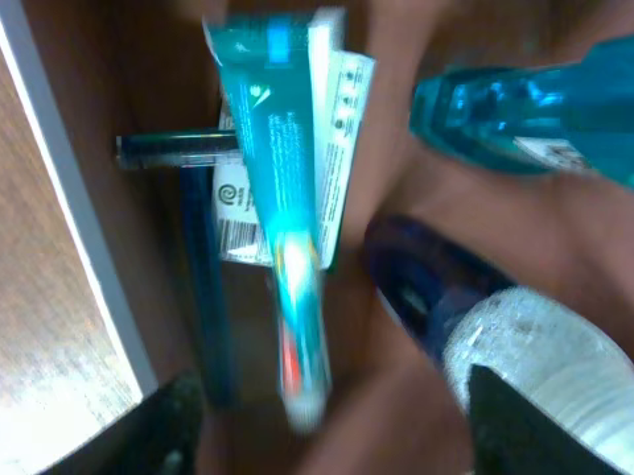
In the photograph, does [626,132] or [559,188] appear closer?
[626,132]

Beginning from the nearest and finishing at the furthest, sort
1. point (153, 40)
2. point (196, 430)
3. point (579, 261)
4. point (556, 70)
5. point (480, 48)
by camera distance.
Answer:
point (196, 430) < point (556, 70) < point (153, 40) < point (480, 48) < point (579, 261)

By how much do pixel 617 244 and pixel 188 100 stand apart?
19.8 cm

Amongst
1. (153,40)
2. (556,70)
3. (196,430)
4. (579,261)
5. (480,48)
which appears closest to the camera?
(196,430)

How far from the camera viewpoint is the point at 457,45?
0.625 feet

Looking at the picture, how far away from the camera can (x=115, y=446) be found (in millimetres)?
63

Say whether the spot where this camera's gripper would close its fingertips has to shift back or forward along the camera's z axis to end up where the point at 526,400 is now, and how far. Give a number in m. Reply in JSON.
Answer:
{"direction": "back", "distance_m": 0.020}

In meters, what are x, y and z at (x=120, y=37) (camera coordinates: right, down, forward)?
(-0.077, -0.078, 0.167)

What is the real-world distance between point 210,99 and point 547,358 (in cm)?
15.3

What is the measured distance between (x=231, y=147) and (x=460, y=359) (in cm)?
10.6

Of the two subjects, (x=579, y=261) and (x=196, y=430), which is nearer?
(x=196, y=430)

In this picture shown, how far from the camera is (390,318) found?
223 mm

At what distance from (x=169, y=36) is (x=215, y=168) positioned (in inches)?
2.26

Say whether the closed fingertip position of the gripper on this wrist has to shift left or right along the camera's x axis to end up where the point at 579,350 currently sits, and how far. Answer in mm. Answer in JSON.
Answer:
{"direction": "right", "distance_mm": 64}

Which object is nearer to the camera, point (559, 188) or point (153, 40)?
point (153, 40)

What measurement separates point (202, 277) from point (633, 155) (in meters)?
0.157

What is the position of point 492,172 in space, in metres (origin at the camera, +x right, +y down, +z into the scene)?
(0.087, -0.032, 0.210)

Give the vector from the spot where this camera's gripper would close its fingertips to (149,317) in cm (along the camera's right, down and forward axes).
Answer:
(-4.9, -1.2, 2.8)

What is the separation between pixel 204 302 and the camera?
19.1 centimetres

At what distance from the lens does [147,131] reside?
0.177 m

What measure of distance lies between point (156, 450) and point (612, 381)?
9.8 cm

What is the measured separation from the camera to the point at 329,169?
0.551ft

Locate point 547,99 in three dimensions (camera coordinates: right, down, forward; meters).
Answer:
(0.062, -0.037, 0.114)

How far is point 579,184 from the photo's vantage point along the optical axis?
0.674 ft

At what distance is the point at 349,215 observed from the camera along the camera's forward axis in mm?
204

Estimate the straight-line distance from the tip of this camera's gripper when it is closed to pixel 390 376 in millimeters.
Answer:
146

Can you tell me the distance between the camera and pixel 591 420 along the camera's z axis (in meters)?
0.097
